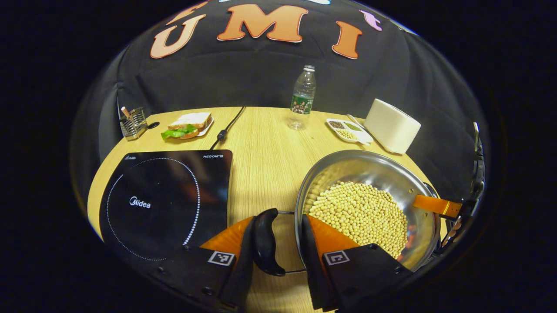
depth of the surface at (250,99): 577 mm
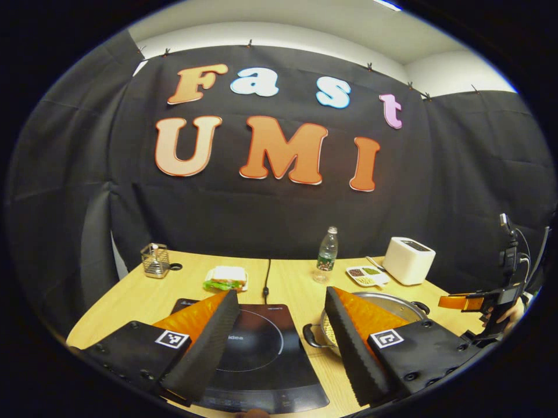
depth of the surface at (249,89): 673 mm
